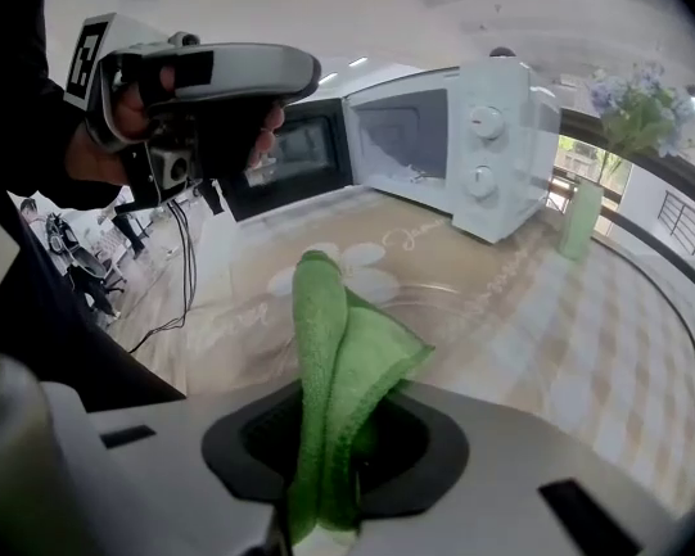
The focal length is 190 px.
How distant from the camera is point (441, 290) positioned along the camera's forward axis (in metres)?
0.222

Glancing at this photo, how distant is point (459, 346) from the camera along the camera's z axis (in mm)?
166

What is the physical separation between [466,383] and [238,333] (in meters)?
0.246

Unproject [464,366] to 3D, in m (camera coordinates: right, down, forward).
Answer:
(0.104, 0.078, 0.150)

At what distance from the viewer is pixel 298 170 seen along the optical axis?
0.466 meters

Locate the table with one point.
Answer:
(591, 376)

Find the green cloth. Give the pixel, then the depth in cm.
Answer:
(339, 338), 9.9 cm

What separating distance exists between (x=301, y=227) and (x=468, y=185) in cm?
31.7

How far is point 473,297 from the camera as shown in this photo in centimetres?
20.7

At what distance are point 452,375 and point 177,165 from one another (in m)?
0.281

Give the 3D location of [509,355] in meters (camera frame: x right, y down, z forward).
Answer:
(0.154, 0.072, 0.147)

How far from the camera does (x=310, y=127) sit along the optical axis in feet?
1.343

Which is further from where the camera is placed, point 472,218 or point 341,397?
point 472,218

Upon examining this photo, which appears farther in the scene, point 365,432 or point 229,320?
point 229,320

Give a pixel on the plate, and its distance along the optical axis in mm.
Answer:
(441, 304), 206 mm

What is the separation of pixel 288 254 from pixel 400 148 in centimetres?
51.6

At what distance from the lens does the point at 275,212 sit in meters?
0.501

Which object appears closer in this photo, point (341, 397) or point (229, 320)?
point (341, 397)

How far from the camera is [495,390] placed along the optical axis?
12.8 centimetres

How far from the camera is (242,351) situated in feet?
0.627
